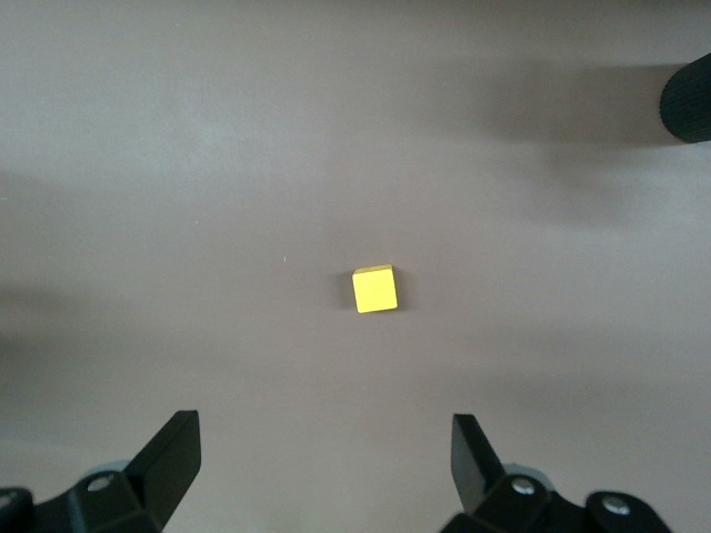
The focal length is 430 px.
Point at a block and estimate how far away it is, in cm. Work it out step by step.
Position in the image: (374, 290)
Endpoints: (372, 267), (377, 311)
Apparent size = √((377 - 372)² + (311 - 267)²) = 44 px
True size ≈ 5.5 cm
Distance from the camera = focal length × true size / apparent size = 430 × 5.5 / 44 = 53.8 cm
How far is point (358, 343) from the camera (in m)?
0.595
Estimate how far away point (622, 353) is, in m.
0.571
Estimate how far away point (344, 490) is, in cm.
62.8
